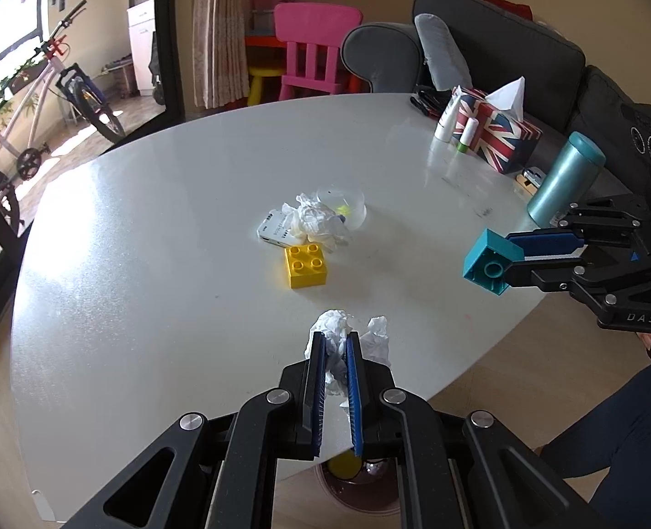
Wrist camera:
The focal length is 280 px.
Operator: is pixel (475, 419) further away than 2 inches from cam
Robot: yes
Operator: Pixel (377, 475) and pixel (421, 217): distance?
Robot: approx 20.9 inches
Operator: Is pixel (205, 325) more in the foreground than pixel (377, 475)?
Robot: yes
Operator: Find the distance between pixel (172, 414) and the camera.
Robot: Roughly 6.6 inches from the viewpoint.
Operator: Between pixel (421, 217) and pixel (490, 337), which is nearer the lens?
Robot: Pixel (490, 337) is closer to the camera.
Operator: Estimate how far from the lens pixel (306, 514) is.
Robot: It's about 16.7 inches away.
